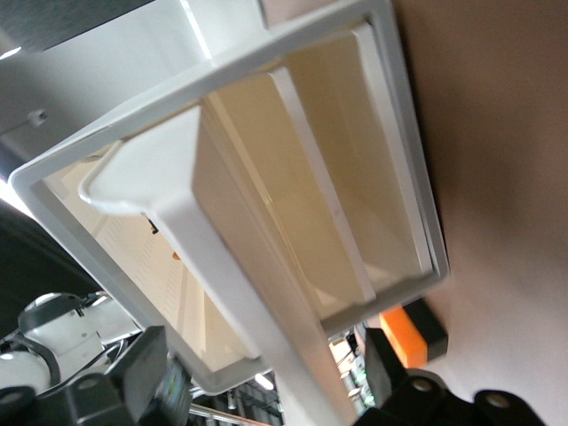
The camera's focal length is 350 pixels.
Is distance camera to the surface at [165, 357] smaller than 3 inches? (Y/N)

N

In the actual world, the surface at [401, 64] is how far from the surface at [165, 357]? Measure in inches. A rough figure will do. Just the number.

10

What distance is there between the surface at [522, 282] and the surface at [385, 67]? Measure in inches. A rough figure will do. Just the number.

7

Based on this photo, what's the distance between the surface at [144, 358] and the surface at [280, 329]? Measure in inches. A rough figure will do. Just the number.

3

